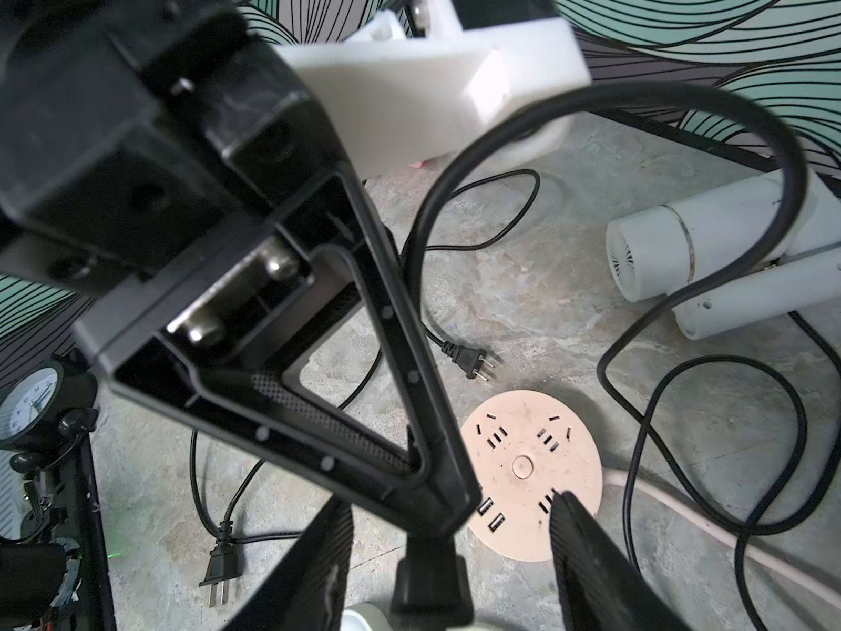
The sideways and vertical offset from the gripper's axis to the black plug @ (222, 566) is nineteen centimetres to the left and twenty-three centimetres down.
